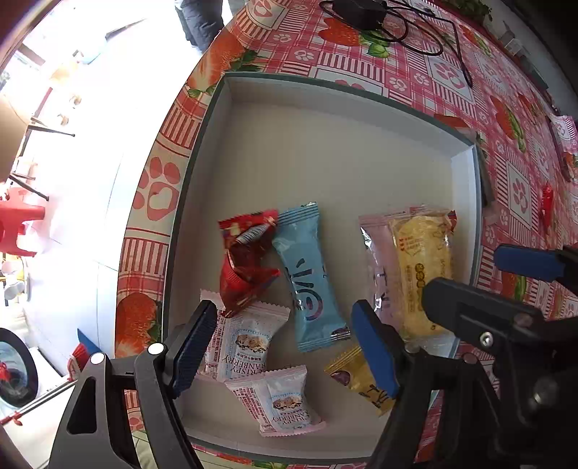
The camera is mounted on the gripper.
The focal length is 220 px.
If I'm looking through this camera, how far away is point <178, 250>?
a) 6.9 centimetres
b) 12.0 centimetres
b) 12.0 centimetres

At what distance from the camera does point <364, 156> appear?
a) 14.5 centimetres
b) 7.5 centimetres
a) 14.5 centimetres

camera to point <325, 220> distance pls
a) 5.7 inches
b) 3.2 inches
a) 5.7 inches

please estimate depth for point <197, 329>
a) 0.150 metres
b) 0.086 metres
b) 0.086 metres

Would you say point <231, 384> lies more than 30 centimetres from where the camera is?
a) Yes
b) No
b) No

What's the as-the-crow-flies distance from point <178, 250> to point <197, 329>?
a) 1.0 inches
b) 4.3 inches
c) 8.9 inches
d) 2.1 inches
d) 2.1 inches

